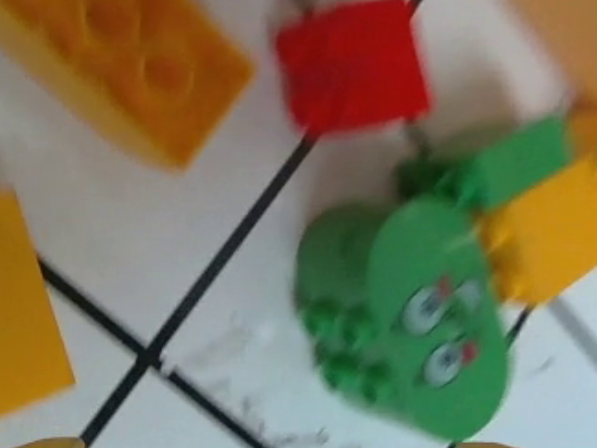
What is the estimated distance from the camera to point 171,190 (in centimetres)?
17.7

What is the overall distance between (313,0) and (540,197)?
83 millimetres

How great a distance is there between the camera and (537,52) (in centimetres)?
25.0

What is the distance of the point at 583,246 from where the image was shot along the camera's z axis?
0.699ft

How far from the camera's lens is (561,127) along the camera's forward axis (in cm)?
20.9

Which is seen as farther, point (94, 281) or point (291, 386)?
point (291, 386)

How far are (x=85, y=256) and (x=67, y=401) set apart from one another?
0.033 m

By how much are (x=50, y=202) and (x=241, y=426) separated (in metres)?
0.075

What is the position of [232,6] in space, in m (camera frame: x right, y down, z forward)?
(-0.017, -0.056, 0.186)

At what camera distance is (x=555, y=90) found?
255 mm

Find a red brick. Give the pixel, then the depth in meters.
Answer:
(351, 61), 0.172 meters

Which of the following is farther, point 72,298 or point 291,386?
point 291,386

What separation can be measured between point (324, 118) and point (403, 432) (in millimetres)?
98

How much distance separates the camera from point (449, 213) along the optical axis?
0.603 ft

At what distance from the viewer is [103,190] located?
0.548 ft

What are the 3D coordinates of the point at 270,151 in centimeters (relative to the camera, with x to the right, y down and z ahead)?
(-0.7, -1.9, 19.2)

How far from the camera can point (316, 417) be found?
0.656 feet
